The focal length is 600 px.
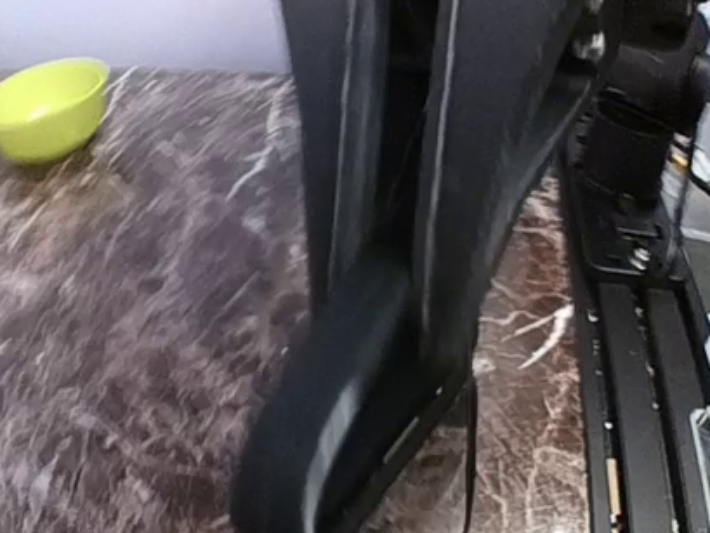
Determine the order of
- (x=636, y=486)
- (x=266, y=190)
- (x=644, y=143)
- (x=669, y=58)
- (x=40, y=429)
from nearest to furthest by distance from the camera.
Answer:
1. (x=636, y=486)
2. (x=40, y=429)
3. (x=669, y=58)
4. (x=644, y=143)
5. (x=266, y=190)

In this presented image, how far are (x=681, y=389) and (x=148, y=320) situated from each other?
0.288 m

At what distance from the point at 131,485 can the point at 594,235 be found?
0.982ft

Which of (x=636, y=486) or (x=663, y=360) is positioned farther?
(x=663, y=360)

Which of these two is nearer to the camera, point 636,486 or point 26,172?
point 636,486

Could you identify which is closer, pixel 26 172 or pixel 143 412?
pixel 143 412

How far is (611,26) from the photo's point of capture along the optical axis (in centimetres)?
9.8

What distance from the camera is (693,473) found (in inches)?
9.37

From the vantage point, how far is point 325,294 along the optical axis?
0.285ft

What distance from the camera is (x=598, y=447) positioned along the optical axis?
0.255 meters

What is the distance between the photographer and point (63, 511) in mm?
229

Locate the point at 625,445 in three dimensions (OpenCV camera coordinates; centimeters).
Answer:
(12.7, 8.6, 25.4)

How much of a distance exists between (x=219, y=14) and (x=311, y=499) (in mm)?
627

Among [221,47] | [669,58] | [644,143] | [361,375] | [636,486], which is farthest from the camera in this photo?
[221,47]

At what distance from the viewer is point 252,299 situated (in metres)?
0.327

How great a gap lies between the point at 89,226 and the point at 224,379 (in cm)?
16.5

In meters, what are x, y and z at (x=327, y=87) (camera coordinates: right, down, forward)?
(-0.004, -0.025, 0.082)

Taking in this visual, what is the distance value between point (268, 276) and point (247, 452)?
0.274m

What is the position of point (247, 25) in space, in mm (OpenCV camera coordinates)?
(-119, -258, 601)

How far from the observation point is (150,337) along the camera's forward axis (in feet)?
1.001

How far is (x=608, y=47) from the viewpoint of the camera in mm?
102

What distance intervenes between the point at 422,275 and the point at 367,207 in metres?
0.013

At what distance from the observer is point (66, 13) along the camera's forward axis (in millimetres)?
623
